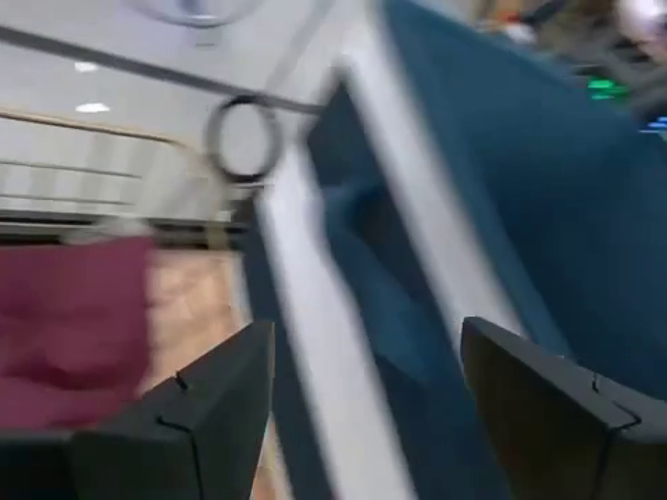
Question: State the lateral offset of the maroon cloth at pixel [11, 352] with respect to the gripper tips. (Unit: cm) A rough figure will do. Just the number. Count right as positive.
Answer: -20

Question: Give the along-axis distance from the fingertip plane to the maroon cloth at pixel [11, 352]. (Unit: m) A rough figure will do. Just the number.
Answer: 0.14

